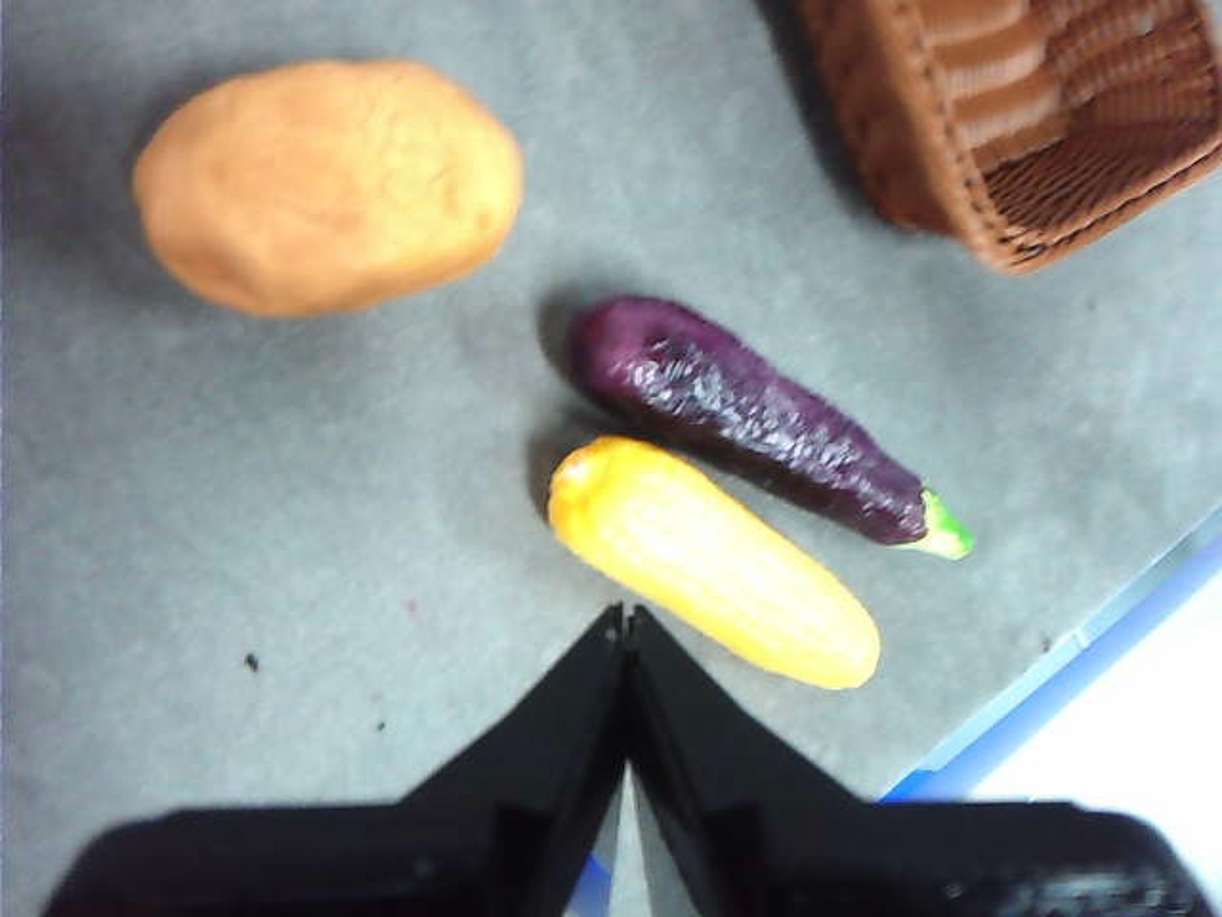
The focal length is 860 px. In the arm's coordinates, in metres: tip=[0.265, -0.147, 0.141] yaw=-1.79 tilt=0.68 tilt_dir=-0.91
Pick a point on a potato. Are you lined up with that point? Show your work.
Potato: pixel (316, 186)
Going straight down, the gripper lands at: (417, 616)
Offset right in the picture ≈ -0.040 m
Offset up in the picture ≈ 0.093 m
Picture right, in the arm's axes = (cos(yaw), sin(yaw)) = (cos(-1.79), sin(-1.79)) = (-0.217, -0.976)
Picture up, in the arm's axes = (-sin(yaw), cos(yaw)) = (0.976, -0.217)
Move = offset right · picture right + offset up · picture up = -0.040 · (-0.217, -0.976) + 0.093 · (0.976, -0.217) = (0.099, 0.019) m
Goal = tip + move = (0.265, -0.147) + (0.099, 0.019) = (0.364, -0.128) m
Length of the move = √(0.099² + 0.019²) = 0.101 m
Lined up (within 0.02 m)? 0.101 ≥ 0.02, so no
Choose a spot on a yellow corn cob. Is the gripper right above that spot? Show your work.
Yellow corn cob: pixel (634, 511)
Going straight down, the gripper lands at: (417, 616)
Offset right in the picture ≈ 0.049 m
Offset up in the picture ≈ 0.028 m
Picture right, in the arm's axes = (cos(yaw), sin(yaw)) = (cos(-1.79), sin(-1.79)) = (-0.217, -0.976)
Picture up, in the arm's axes = (-sin(yaw), cos(yaw)) = (0.976, -0.217)
Move = offset right · picture right + offset up · picture up = 0.049 · (-0.217, -0.976) + 0.028 · (0.976, -0.217) = (0.017, -0.054) m
Goal = tip + move = (0.265, -0.147) + (0.017, -0.054) = (0.282, -0.201) m
Length of the move = √(0.017² + (-0.054)²) = 0.057 m
Lined up (within 0.02 m)? 0.057 ≥ 0.02, so no
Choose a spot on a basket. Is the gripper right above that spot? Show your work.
Basket: pixel (1012, 125)
Going straight down, the gripper lands at: (417, 616)
Offset right in the picture ≈ 0.247 m
Offset up in the picture ≈ 0.204 m
Picture right, in the arm's axes = (cos(yaw), sin(yaw)) = (cos(-1.79), sin(-1.79)) = (-0.217, -0.976)
Picture up, in the arm's axes = (-sin(yaw), cos(yaw)) = (0.976, -0.217)
Move = offset right · picture right + offset up · picture up = 0.247 · (-0.217, -0.976) + 0.204 · (0.976, -0.217) = (0.146, -0.285) m
Goal = tip + move = (0.265, -0.147) + (0.146, -0.285) = (0.411, -0.432) m
Length of the move = √(0.146² + (-0.285)²) = 0.320 m
Lined up (within 0.02 m)? 0.320 ≥ 0.02, so no
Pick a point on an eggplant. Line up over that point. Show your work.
Eggplant: pixel (646, 358)
Going straight down, the gripper lands at: (417, 616)
Offset right in the picture ≈ 0.054 m
Offset up in the picture ≈ 0.072 m
Picture right, in the arm's axes = (cos(yaw), sin(yaw)) = (cos(-1.79), sin(-1.79)) = (-0.217, -0.976)
Picture up, in the arm's axes = (-sin(yaw), cos(yaw)) = (0.976, -0.217)
Move = offset right · picture right + offset up · picture up = 0.054 · (-0.217, -0.976) + 0.072 · (0.976, -0.217) = (0.059, -0.068) m
Goal = tip + move = (0.265, -0.147) + (0.059, -0.068) = (0.324, -0.215) m
Length of the move = √(0.059² + (-0.068)²) = 0.090 m
Lined up to begin with (within 0.02 m)? 0.090 ≥ 0.02, so no
